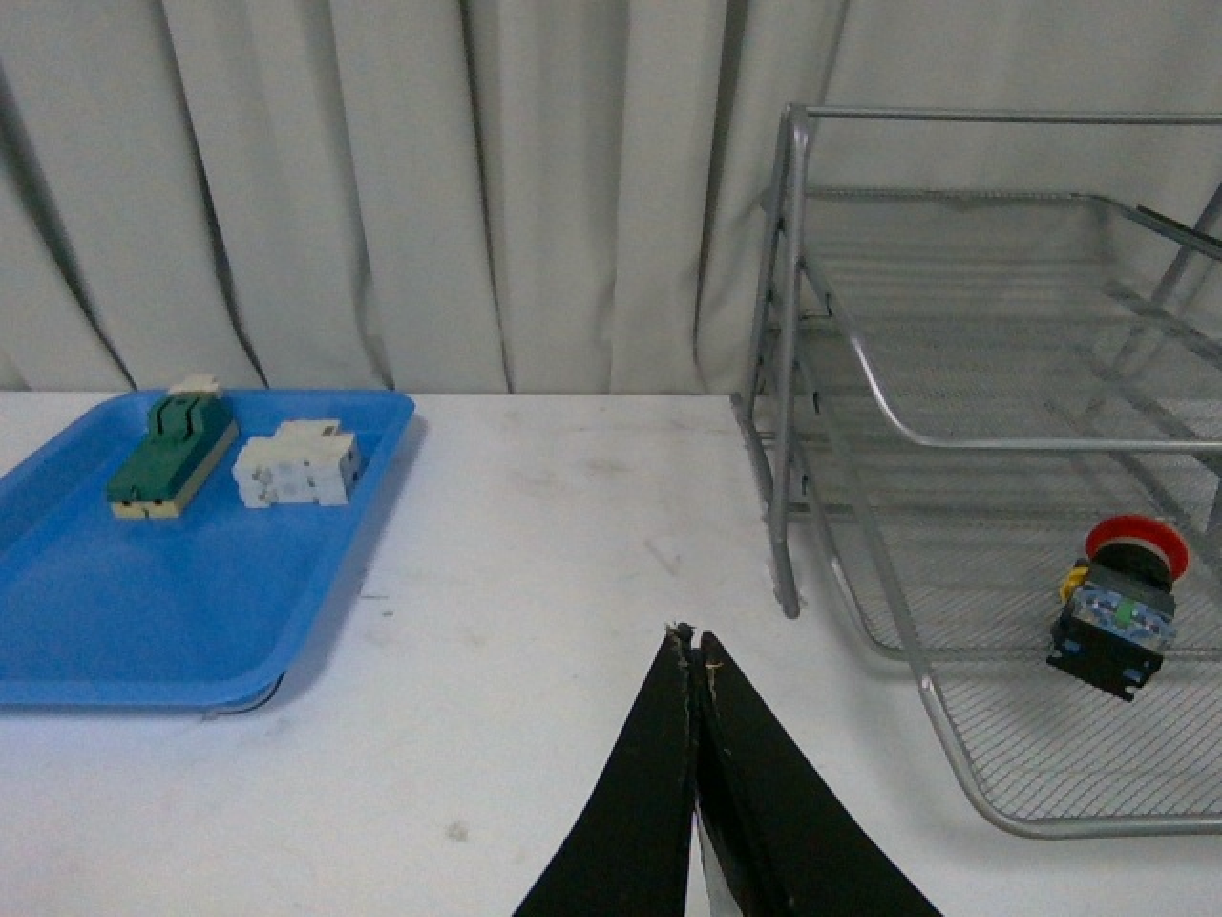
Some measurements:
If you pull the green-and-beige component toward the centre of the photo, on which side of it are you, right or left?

Right.

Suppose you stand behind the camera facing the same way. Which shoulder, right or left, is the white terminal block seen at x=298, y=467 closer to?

Left.

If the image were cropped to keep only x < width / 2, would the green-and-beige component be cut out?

No.

